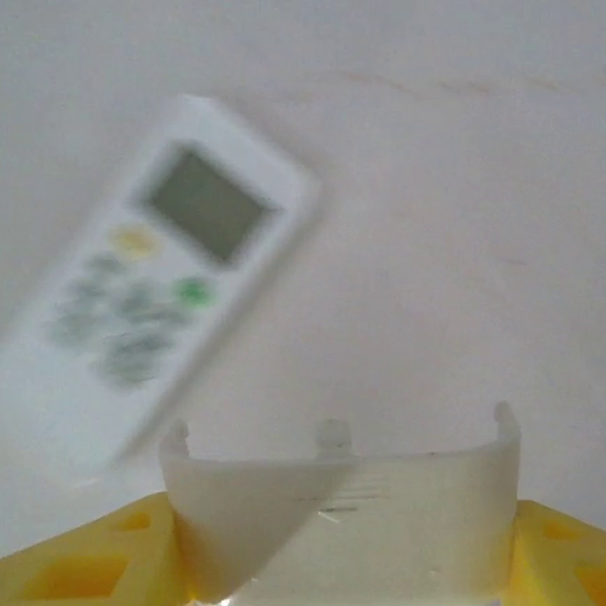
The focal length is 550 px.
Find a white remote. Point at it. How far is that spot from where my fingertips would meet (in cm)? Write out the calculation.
Where the fingertips would meet: at (351, 528), depth ≈ 9.4 cm
White remote: at (209, 205), depth ≈ 17.9 cm
Ahead = object depth - fingertip depth = 17.9 - 9.4 = 8.5 cm
Right of the fingertips ≈ -4.5 cm
Down from the fingertips ≈ -7.6 cm
Straight-line distance = √(ahead² + right² + down²) = √(8.5² + (-4.5)² + (-7.6)²) = 12.3 cm
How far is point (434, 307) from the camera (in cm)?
19.6
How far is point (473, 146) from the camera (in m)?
0.191
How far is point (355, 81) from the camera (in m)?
0.190
